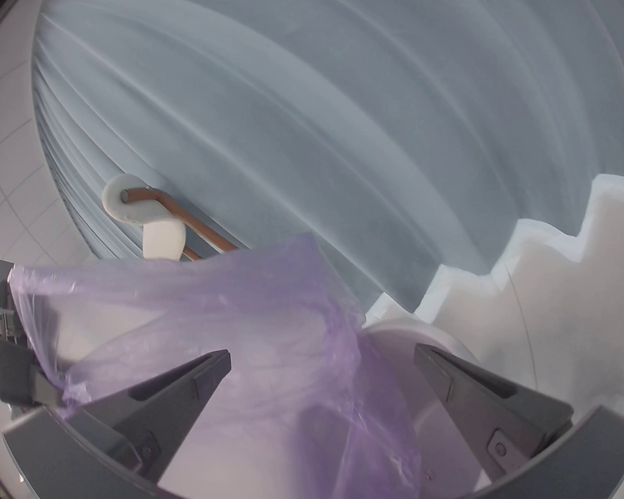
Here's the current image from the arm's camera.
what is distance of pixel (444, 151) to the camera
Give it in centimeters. 24.0 centimeters
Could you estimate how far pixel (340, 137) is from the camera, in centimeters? 30.3 centimeters
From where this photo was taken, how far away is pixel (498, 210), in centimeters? 26.9 centimeters
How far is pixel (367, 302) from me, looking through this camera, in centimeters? 55.1 centimeters
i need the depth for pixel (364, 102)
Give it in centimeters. 22.0 centimeters
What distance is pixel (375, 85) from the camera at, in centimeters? 21.1 centimeters
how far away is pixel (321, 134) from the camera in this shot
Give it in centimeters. 32.0 centimeters
